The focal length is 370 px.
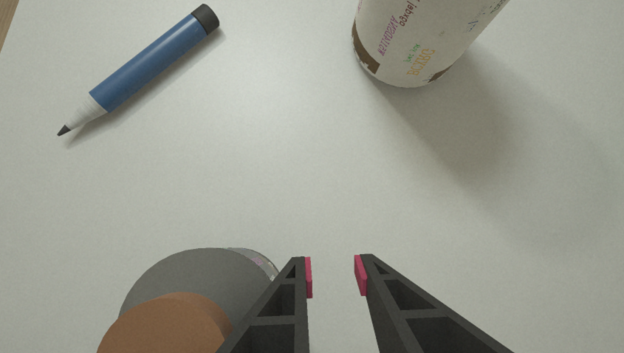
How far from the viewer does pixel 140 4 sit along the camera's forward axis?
0.228 m

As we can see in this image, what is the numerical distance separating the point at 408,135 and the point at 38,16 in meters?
0.231

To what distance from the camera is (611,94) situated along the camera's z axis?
0.234 m

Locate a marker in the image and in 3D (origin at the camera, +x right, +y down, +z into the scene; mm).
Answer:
[144,66], at (-92, -61, 206)

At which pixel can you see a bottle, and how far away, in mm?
(196, 305), 87 mm

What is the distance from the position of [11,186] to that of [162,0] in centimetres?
13.7

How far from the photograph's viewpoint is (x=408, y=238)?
210 millimetres

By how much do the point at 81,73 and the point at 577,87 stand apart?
30.1 centimetres

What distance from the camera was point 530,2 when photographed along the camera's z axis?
0.243m

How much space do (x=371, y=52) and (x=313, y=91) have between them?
0.134 feet

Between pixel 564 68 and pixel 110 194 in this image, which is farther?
pixel 564 68

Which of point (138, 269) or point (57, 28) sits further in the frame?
point (57, 28)

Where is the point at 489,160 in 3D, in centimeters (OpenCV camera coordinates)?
(10.6, -0.9, 22.1)

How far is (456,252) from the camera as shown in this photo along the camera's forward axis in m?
0.210

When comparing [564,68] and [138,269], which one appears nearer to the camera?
[138,269]

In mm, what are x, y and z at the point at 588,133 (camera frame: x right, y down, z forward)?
(169, -26, 228)

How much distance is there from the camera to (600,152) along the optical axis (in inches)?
8.91

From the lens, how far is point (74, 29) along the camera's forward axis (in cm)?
22.3

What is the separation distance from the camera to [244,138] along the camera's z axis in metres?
0.216
